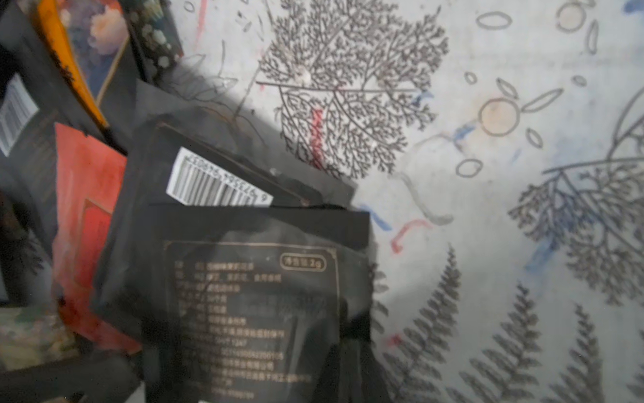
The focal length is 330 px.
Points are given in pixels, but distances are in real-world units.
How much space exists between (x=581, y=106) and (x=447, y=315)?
0.059 metres

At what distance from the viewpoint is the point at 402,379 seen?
96mm

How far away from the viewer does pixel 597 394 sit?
74 mm

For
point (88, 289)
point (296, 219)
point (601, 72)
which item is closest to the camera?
point (601, 72)

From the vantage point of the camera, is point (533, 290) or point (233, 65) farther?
point (233, 65)

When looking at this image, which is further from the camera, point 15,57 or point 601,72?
point 15,57

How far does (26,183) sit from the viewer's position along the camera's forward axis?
5.96 inches

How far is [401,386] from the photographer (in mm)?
96

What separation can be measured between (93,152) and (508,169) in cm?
14.0

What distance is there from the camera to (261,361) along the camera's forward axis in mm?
107

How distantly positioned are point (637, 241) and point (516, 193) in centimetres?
2.6

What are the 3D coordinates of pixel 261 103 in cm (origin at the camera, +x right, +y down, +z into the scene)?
(-2.0, -3.1, 11.0)

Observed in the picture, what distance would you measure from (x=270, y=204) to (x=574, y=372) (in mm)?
88

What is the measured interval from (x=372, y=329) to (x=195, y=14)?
0.118 m

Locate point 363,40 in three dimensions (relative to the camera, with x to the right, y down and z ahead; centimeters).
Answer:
(1.2, -4.4, 9.2)

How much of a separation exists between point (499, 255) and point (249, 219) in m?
0.071

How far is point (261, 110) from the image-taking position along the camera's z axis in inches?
4.33

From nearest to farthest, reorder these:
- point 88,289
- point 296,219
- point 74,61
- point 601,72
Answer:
point 601,72, point 296,219, point 74,61, point 88,289

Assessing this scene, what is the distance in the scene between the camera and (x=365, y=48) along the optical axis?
9.2 cm

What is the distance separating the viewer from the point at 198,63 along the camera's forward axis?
4.73 inches

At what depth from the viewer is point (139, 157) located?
11.6 centimetres

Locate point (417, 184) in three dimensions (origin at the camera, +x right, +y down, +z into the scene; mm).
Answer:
(27, -5, 89)

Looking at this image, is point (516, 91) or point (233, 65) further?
point (233, 65)
